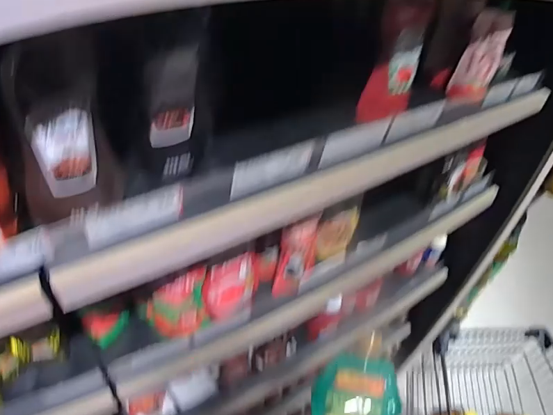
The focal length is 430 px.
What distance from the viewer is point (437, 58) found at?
61.0 cm

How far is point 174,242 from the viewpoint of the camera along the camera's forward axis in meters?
0.382

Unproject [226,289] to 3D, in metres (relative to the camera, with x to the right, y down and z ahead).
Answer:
(-0.072, 0.116, 0.597)

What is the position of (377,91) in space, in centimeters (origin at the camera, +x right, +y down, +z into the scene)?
(12.4, -14.3, 50.5)

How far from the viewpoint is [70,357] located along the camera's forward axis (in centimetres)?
55.7

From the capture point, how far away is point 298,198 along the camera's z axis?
1.527ft

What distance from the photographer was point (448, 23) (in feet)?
1.889

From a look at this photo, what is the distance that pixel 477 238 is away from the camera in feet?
3.496

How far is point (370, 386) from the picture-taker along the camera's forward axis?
421mm

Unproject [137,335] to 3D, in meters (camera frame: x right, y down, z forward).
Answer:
(-0.209, 0.191, 0.595)

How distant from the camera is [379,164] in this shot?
52.7 centimetres

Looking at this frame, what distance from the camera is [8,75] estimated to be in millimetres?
248
